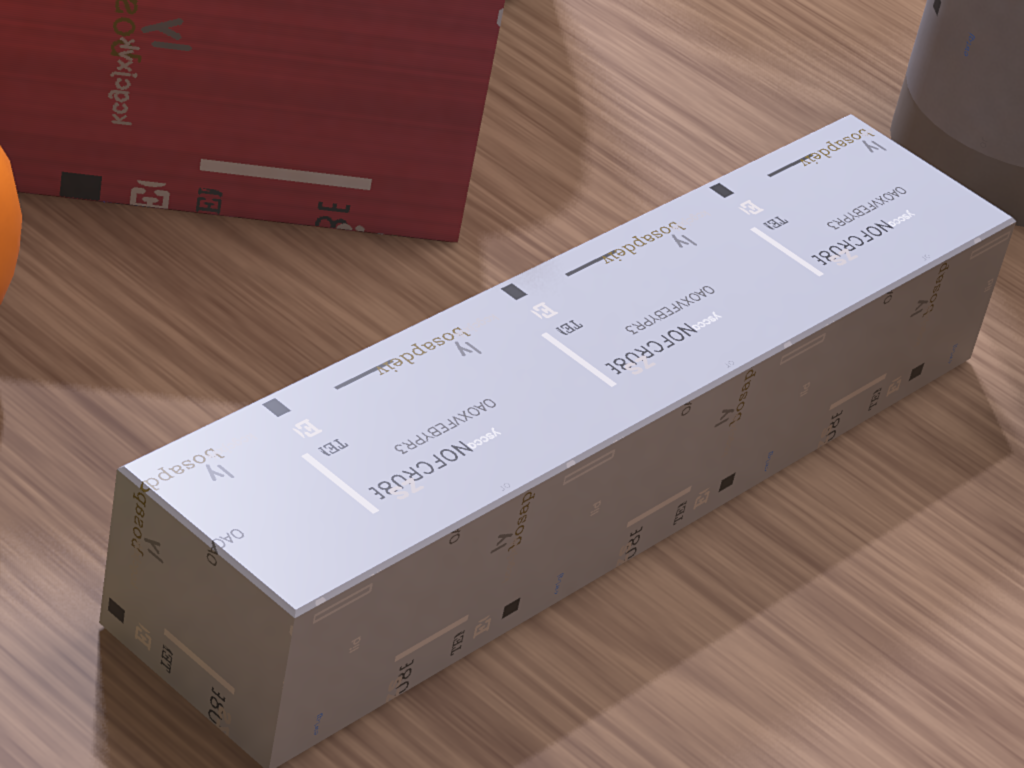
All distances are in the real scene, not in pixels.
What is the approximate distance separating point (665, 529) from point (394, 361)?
6.4 centimetres

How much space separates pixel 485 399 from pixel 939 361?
0.405 ft

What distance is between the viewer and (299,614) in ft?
1.571

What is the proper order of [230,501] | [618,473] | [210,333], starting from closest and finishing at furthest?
[230,501] → [618,473] → [210,333]

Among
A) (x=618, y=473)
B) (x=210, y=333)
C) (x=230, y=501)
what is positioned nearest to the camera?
(x=230, y=501)

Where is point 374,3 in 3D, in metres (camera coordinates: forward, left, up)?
(0.587, 0.027, 0.073)

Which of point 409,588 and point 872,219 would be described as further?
point 872,219

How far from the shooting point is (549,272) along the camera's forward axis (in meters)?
0.560

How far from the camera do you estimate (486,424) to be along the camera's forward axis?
522mm

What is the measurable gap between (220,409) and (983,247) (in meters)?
0.152

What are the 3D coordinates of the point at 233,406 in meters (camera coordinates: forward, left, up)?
(0.572, 0.052, -0.004)

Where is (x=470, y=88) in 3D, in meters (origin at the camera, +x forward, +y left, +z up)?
(0.601, 0.008, 0.058)

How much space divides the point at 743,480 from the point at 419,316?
0.248ft

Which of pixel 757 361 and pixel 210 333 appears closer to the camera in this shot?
pixel 757 361

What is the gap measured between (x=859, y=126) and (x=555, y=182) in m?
0.069

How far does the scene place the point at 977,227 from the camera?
596 mm

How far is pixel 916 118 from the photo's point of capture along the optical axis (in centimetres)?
66.9

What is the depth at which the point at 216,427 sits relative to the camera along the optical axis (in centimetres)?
51.0

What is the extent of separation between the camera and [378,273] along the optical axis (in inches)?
24.11

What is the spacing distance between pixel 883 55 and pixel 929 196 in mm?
118

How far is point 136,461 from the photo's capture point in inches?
19.67

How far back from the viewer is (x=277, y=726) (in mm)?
493
